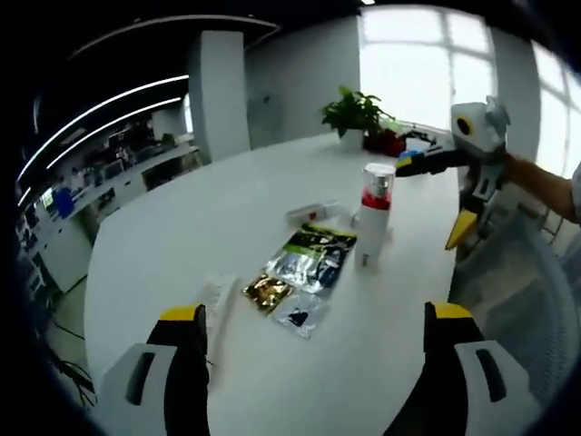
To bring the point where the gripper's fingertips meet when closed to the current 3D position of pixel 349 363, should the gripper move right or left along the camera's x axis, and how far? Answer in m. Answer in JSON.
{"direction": "right", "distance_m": 0.048}

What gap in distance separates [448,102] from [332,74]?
150.4 centimetres

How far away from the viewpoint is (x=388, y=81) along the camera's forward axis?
1664 millimetres

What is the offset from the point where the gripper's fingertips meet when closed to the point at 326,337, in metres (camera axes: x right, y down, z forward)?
(0.023, 0.090, 0.085)

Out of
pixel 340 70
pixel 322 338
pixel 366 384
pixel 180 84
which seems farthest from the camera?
pixel 180 84

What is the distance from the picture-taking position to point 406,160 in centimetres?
26.1

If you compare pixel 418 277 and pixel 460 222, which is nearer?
pixel 460 222

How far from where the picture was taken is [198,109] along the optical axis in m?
2.000

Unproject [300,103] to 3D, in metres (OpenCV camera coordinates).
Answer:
(-0.151, -1.787, 2.435)

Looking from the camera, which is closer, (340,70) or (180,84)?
(340,70)

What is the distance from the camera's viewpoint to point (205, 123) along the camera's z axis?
2054mm

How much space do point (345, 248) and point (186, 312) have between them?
0.963 feet

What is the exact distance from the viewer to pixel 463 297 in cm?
21.8

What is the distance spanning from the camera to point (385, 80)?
5.499ft

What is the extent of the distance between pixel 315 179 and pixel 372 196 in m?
0.436

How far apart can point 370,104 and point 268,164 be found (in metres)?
0.633

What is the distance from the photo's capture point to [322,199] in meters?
0.514

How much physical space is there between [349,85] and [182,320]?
265.8 cm

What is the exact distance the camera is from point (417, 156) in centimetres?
24.8

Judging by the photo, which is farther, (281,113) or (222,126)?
(281,113)

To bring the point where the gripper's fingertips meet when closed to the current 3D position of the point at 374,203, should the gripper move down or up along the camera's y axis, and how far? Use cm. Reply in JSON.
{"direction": "up", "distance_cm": 7.7}

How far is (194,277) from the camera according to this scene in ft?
0.955

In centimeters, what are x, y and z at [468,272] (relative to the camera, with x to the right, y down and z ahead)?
(27.9, 8.4, 24.5)

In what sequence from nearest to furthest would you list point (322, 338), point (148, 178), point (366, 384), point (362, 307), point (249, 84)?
1. point (366, 384)
2. point (322, 338)
3. point (362, 307)
4. point (148, 178)
5. point (249, 84)

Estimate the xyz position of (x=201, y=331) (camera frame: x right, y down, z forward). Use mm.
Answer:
(-56, 55, 76)

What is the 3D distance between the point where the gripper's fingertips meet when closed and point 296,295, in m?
0.150

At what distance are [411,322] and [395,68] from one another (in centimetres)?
249.5
